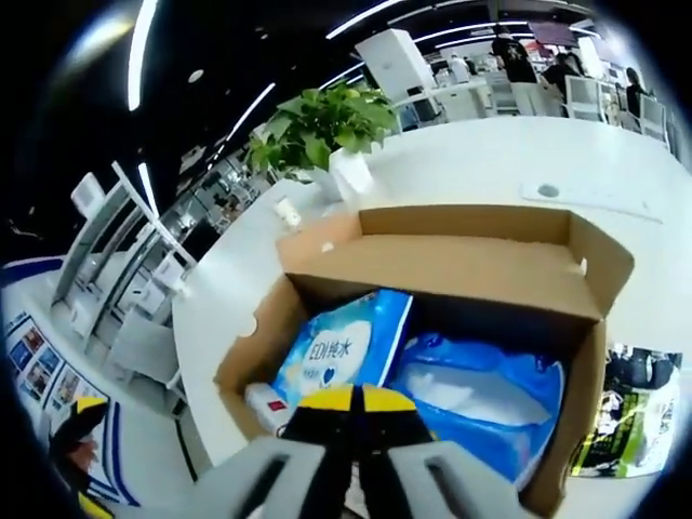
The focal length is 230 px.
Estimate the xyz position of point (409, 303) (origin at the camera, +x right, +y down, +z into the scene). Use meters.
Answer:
(0.035, 0.016, 0.146)

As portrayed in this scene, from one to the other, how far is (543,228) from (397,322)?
199 mm

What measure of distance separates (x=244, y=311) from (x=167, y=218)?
6.503 metres

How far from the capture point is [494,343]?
0.402 ft

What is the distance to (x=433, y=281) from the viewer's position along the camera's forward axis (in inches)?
5.94

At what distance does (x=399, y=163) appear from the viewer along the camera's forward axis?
58.2 cm

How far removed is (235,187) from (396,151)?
611.3 centimetres

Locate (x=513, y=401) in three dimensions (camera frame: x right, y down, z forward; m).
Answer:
(0.090, 0.071, 0.094)

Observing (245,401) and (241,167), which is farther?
(241,167)

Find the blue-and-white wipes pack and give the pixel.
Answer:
[341, 351]

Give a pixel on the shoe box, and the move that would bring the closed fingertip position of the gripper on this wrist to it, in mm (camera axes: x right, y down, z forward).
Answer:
(455, 271), offset (63, -60, 32)

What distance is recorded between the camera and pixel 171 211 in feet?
14.611

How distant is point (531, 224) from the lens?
0.623 ft

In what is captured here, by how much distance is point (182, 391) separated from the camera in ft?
2.555

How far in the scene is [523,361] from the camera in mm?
103

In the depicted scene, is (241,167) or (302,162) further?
(241,167)

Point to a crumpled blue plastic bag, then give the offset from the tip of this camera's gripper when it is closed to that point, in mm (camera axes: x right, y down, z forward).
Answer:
(475, 395), offset (59, 14, -19)

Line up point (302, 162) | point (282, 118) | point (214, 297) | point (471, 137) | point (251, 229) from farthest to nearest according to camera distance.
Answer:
point (251, 229) > point (214, 297) > point (471, 137) > point (302, 162) > point (282, 118)

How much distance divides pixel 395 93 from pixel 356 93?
17.609 feet

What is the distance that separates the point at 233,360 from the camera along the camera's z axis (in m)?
0.208
